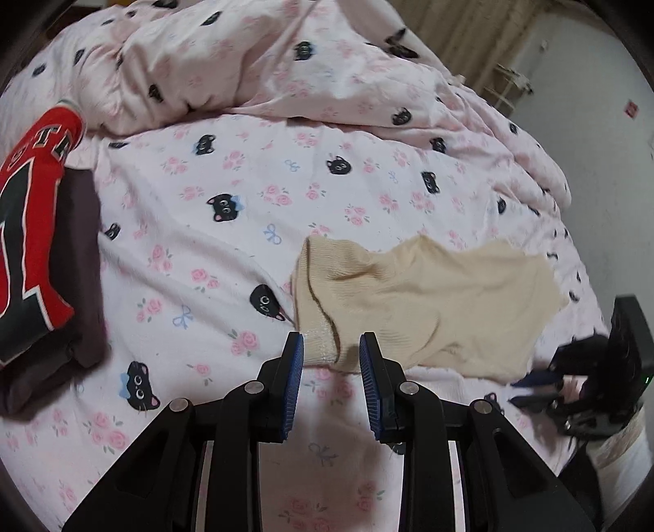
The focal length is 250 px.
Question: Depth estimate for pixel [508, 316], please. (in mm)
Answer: 232 millimetres or so.

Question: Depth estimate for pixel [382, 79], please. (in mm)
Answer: 244 millimetres or so.

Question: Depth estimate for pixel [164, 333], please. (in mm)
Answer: 134 millimetres or so.

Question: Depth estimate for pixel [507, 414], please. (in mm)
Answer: 162 millimetres or so.

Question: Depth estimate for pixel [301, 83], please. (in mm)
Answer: 232 millimetres or so.

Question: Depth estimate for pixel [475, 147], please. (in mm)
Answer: 324 millimetres or so.

